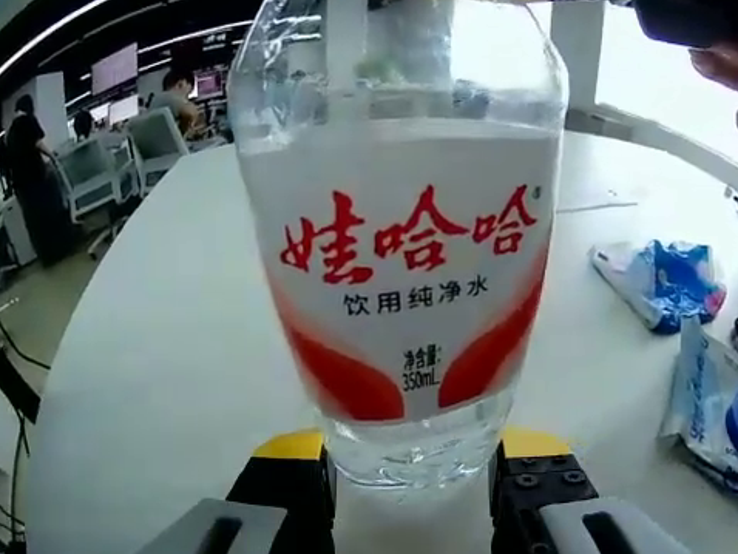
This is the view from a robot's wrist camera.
> So how far away from us is the round white table seen at [170, 360] in this picture?
approximately 17cm
> Say the depth of pixel [178, 366].
approximately 17cm
> I'd like the distance from the camera to pixel [516, 199].
approximately 5cm
> By how much does the camera's distance to pixel [575, 167] exceed its distance to pixel [161, 477]?
approximately 39cm
